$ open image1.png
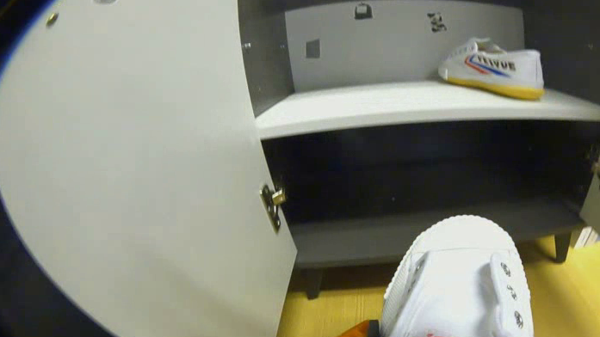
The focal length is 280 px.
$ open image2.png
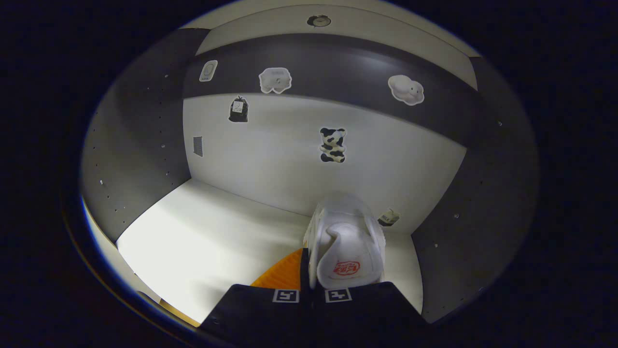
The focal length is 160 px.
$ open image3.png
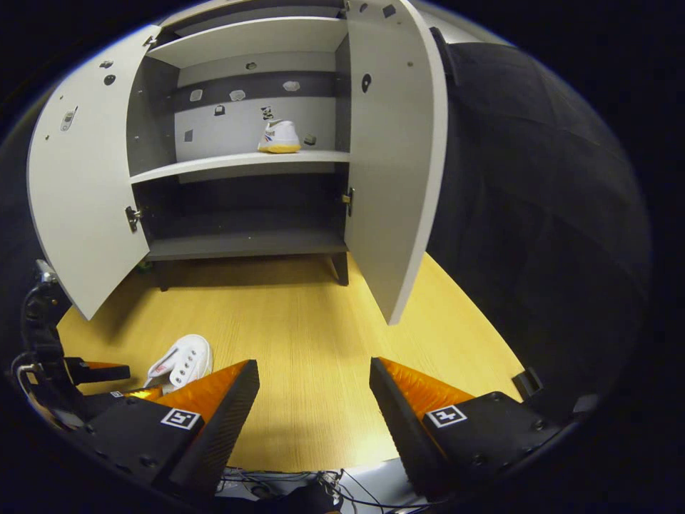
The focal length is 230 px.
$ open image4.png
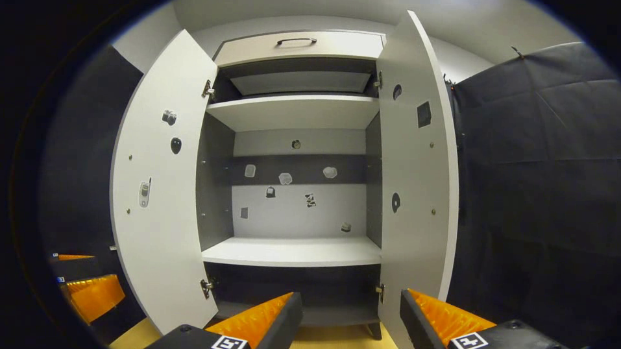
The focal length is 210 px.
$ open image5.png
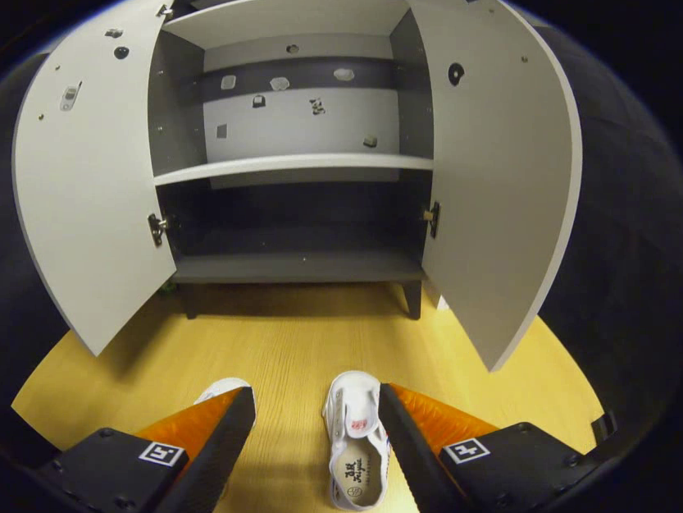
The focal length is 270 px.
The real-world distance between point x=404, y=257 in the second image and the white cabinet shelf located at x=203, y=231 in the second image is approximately 12.7 inches.
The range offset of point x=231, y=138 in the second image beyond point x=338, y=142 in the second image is 1.1 inches.
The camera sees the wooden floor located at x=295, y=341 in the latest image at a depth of 17.3 inches.
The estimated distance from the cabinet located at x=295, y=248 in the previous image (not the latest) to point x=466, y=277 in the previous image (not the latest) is 37.4 inches.
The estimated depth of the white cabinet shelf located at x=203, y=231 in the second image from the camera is 7.0 inches.
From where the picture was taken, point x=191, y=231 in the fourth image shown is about 16.8 inches away.
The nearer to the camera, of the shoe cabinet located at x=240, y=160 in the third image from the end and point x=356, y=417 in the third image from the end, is point x=356, y=417 in the third image from the end.
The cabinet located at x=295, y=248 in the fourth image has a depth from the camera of 21.2 inches.
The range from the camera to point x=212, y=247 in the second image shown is 6.3 inches.
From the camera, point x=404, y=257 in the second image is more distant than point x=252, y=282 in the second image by 2.2 inches.
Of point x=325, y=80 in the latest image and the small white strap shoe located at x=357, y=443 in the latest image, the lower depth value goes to the small white strap shoe located at x=357, y=443 in the latest image.
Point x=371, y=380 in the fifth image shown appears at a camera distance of 12.6 inches.
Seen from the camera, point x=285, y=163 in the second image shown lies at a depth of 8.1 inches.
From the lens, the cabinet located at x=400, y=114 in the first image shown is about 10.8 inches away.
